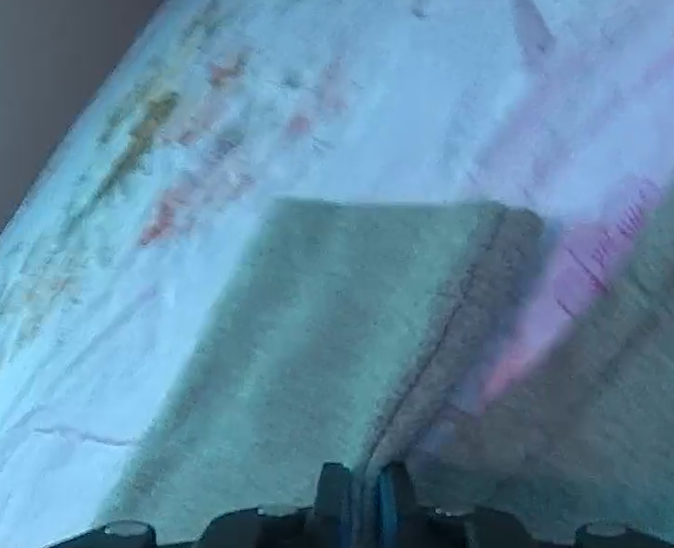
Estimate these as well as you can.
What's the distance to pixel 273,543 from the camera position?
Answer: 0.095 meters
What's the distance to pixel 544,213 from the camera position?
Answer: 0.178 meters
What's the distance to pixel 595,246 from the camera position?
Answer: 0.163 meters
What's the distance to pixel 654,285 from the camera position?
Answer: 0.131 meters
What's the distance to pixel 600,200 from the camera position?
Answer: 0.170 meters
